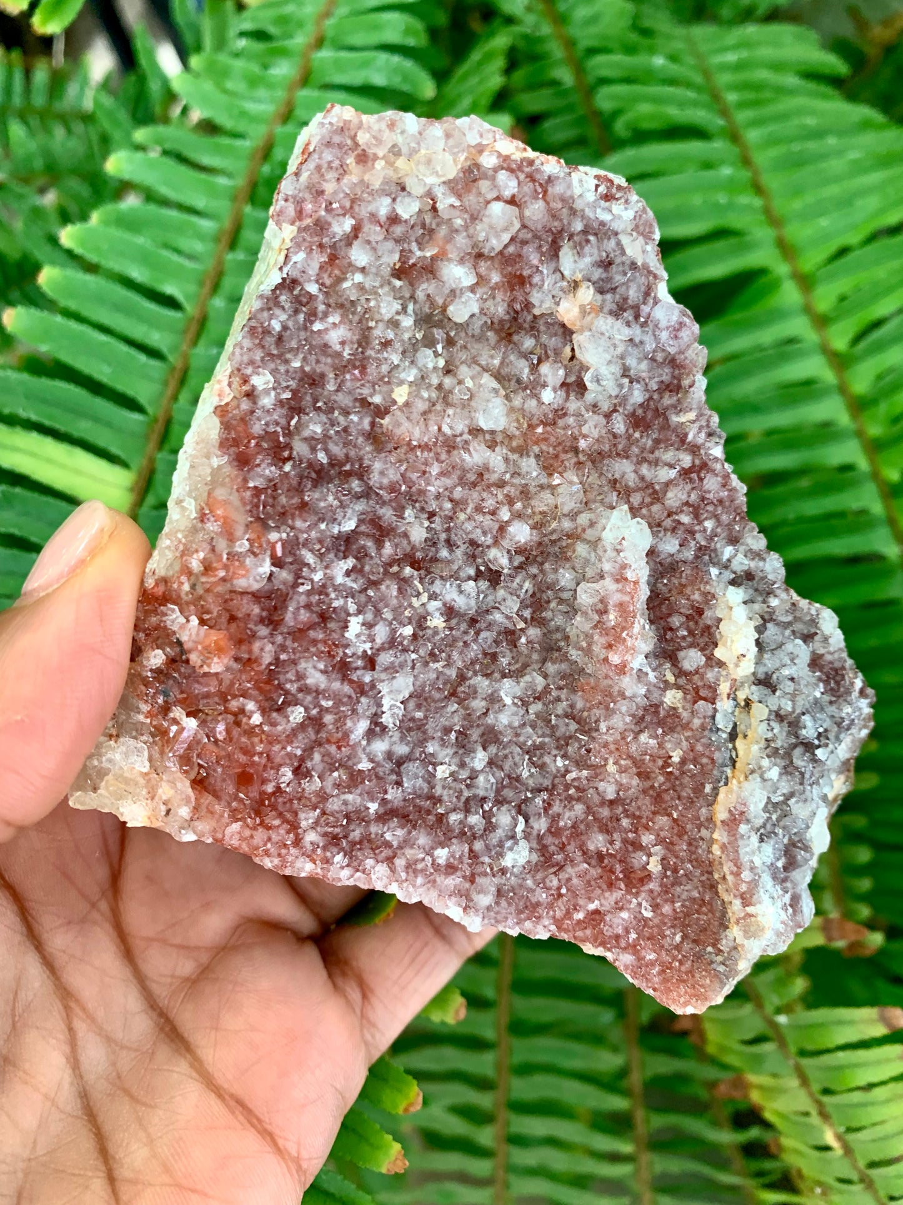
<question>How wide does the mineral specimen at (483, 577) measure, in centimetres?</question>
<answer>8.6 centimetres</answer>
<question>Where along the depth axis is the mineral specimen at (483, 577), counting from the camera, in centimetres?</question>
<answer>15.5 centimetres.</answer>
